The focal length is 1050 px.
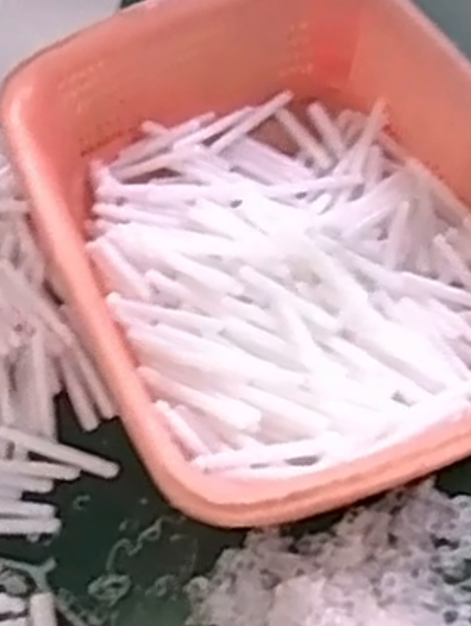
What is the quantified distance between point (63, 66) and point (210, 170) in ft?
0.309

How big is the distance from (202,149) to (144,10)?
0.258 feet

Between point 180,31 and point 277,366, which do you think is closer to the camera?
point 277,366

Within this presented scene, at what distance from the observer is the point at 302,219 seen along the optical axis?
515 millimetres

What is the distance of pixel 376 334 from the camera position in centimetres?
46.1

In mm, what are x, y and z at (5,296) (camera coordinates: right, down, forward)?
(-115, -8, 522)

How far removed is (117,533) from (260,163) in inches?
8.46

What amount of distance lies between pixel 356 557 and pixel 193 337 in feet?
0.376

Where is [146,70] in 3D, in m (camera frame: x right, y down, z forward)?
(-0.049, -0.135, 0.578)

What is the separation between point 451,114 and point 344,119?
6.7 centimetres

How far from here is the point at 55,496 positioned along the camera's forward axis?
0.475m

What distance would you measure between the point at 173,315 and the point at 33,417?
0.278ft

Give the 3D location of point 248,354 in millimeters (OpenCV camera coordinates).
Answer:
(5, 18, 454)

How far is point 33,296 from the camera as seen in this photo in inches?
20.66

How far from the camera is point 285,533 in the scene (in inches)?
17.73

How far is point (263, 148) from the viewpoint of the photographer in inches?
22.42

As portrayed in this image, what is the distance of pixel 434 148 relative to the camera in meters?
0.543

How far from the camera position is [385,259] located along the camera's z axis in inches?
19.25

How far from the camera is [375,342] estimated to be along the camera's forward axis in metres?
0.458
